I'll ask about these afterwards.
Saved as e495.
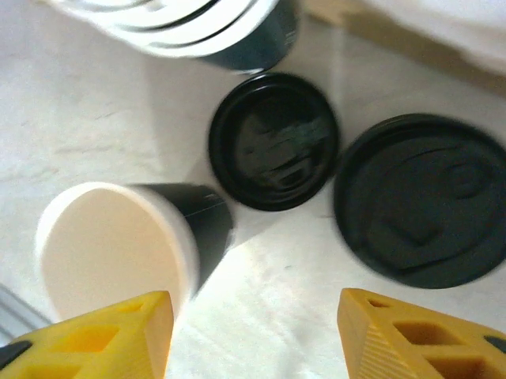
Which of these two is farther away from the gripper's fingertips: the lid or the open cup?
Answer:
the lid
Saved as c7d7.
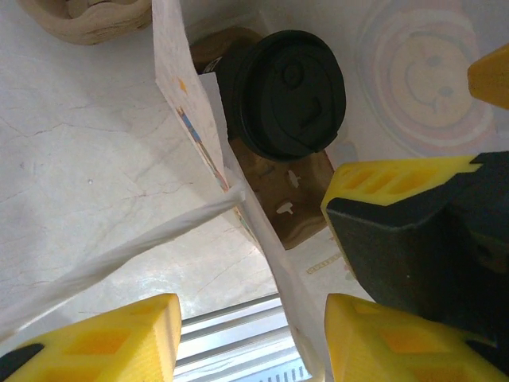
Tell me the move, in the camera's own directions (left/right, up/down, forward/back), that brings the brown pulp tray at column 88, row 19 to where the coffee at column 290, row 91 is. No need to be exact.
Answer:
right by 6 in, down by 3 in, back by 1 in
